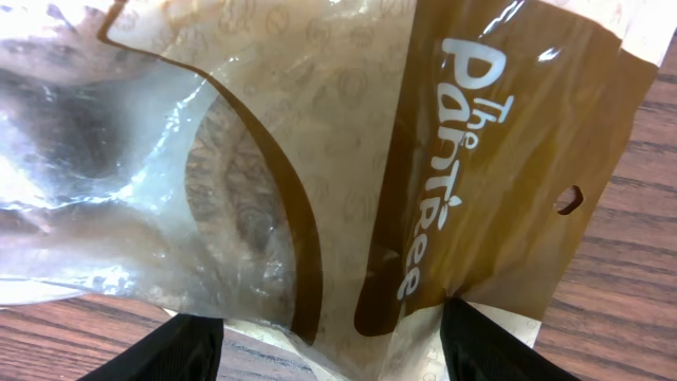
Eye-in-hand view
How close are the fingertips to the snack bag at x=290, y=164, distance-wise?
5 centimeters
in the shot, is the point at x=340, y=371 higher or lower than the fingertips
lower
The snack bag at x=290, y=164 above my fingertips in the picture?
yes
